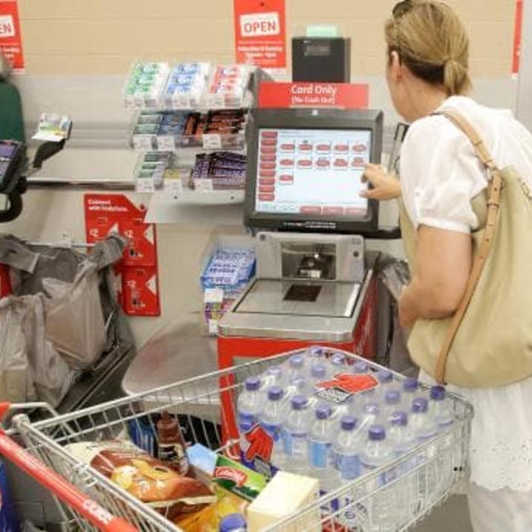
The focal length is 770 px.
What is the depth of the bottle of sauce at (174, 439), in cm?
172.8
